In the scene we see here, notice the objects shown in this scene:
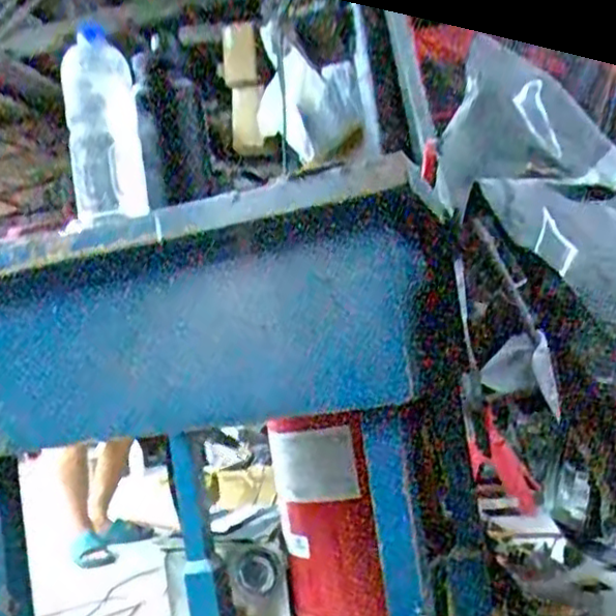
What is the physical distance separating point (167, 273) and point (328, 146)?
160.7 cm

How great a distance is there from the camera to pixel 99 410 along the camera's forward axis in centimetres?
81.0

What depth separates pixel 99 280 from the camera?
77.7cm

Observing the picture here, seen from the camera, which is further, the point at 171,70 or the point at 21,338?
the point at 171,70

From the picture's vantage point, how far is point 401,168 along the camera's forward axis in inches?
70.70

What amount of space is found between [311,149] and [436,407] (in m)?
1.192

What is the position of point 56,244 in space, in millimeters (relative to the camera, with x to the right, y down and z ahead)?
(-279, -70, 810)

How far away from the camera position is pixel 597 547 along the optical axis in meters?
1.765

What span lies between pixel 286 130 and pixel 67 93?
1641 millimetres

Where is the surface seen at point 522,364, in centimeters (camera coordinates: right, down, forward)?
(74.3, 19.8, 254.0)

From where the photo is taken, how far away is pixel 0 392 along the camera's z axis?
0.848 meters

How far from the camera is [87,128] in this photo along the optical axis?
2.715 ft

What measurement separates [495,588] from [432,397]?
0.370 metres

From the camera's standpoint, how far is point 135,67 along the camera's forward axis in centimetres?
91.9

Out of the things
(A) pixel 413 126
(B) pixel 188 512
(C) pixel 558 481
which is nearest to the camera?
(B) pixel 188 512

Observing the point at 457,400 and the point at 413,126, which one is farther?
the point at 413,126

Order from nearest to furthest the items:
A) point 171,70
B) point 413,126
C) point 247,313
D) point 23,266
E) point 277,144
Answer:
point 247,313
point 23,266
point 171,70
point 413,126
point 277,144

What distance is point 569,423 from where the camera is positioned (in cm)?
202.6

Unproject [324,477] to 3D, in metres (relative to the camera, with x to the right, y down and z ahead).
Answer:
(0.030, 0.311, 1.339)

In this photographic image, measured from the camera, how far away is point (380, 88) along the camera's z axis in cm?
183.1

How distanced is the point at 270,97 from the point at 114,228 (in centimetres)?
201.0

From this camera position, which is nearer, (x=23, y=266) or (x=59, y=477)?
(x=23, y=266)

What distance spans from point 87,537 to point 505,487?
1438 mm
